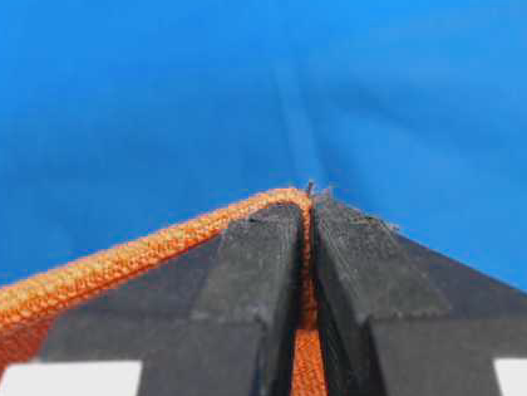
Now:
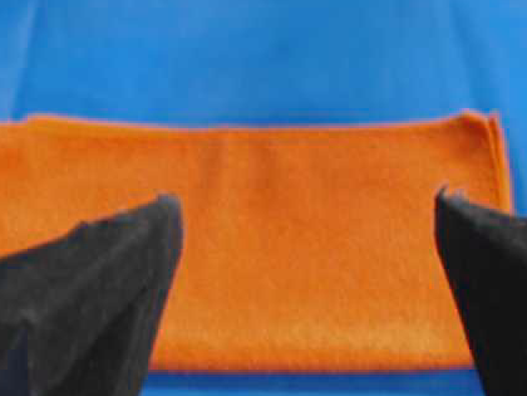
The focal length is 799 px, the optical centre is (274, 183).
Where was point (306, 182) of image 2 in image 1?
out of view
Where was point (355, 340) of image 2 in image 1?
out of view
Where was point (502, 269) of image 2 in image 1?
on the gripper
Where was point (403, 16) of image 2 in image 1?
[237, 181]
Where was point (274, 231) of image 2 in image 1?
out of view
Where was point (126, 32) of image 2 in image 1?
out of view
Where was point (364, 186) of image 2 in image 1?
out of view
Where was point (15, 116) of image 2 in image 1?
out of view
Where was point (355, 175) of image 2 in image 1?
out of view
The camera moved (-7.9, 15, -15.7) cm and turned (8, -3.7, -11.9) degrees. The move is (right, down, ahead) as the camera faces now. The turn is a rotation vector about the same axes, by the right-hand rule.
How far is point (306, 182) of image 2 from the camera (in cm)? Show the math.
Match in image 1: out of view, so can't triangulate
Depth by eye ≈ 41.9 cm
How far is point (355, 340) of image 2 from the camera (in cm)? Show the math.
Match in image 1: out of view, so can't triangulate
Depth by eye ≈ 36.2 cm
